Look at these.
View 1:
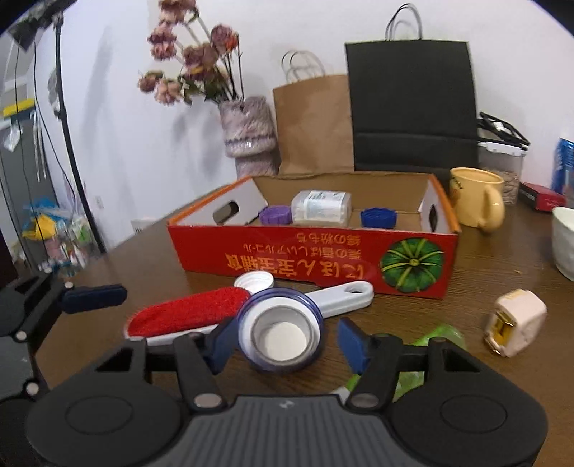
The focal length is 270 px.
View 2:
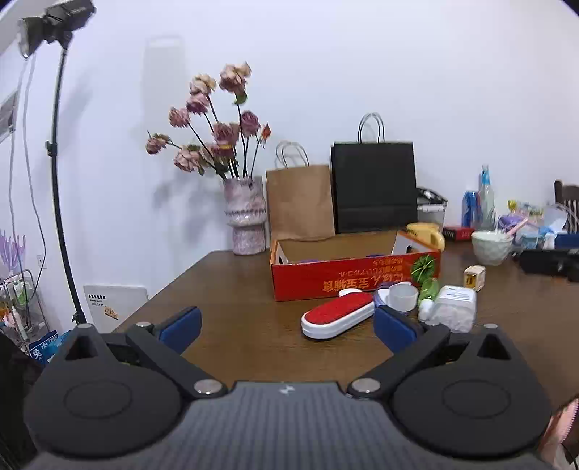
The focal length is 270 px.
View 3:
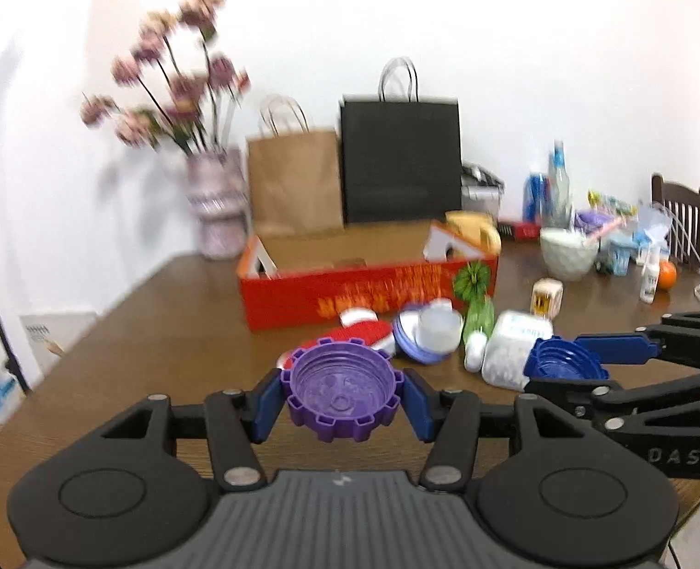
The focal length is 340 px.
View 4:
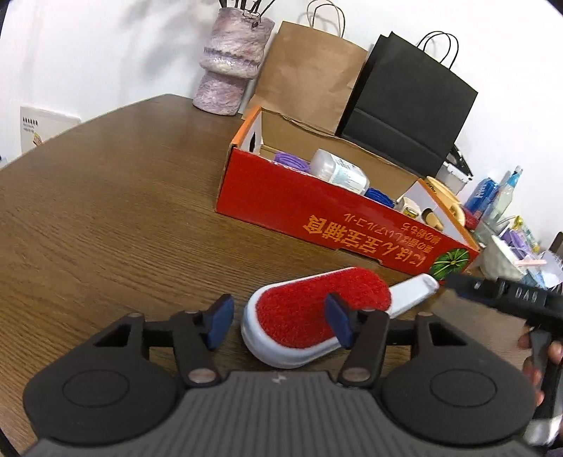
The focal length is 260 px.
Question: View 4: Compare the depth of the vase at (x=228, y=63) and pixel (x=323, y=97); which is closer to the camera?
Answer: It's the vase at (x=228, y=63).

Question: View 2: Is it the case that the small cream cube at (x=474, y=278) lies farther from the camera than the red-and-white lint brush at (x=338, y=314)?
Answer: yes

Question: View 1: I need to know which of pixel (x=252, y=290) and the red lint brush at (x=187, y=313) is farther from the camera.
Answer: Pixel (x=252, y=290) is the more distant one.

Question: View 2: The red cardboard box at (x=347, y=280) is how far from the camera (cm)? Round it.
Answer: Around 47 centimeters.

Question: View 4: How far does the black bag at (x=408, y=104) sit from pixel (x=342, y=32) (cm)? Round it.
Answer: Just about 24 centimeters.

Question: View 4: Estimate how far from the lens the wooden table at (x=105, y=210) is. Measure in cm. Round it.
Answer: It's about 19 centimeters away.

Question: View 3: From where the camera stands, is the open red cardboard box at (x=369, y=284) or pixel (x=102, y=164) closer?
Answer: That would be the open red cardboard box at (x=369, y=284).

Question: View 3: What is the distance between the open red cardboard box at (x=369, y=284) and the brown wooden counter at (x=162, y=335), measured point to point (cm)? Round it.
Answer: About 28 centimeters.

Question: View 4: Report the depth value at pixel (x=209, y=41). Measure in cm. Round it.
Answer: Maybe 42 centimeters.

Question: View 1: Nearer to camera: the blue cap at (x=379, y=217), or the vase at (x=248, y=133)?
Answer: The blue cap, by the look of it.

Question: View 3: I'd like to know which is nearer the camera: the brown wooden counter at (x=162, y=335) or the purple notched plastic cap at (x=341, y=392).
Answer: The purple notched plastic cap is the nearer one.

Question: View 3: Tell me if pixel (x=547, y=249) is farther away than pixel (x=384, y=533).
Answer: yes

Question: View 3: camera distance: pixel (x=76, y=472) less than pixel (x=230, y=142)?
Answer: yes

